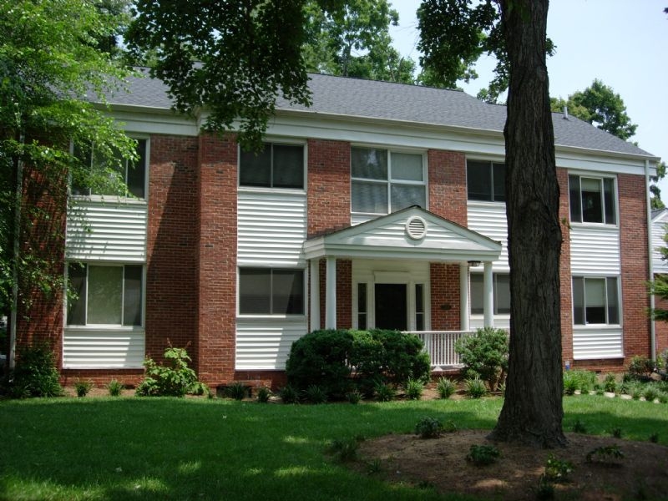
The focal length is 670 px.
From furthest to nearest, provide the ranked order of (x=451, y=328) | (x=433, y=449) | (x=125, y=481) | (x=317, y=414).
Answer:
(x=451, y=328)
(x=317, y=414)
(x=433, y=449)
(x=125, y=481)

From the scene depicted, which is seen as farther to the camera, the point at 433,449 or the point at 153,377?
the point at 153,377

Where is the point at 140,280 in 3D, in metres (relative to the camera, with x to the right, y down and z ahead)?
(-4.67, 0.72, 16.14)

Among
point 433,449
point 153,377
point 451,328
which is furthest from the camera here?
point 451,328

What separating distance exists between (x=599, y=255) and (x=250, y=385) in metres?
11.2

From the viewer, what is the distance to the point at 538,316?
304 inches

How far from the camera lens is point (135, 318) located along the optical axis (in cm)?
1596

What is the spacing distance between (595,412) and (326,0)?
8.30 meters

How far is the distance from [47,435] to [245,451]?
2.83 meters

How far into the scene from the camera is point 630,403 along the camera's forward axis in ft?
42.7

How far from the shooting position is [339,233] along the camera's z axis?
15266 millimetres

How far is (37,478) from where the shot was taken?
6406mm

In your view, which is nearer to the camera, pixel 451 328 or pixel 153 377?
pixel 153 377

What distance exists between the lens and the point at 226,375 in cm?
1557

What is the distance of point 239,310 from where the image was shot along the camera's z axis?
1591 centimetres

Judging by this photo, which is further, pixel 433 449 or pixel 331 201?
pixel 331 201

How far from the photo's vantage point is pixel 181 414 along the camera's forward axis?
36.2ft

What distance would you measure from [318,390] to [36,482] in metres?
7.60

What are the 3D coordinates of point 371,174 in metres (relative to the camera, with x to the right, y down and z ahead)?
(0.99, -2.00, 17.48)

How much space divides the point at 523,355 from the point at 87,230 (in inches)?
410

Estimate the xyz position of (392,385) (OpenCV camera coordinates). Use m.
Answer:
(1.25, 2.91, 14.41)

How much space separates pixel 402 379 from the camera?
1459 cm

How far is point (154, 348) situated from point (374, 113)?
825 cm
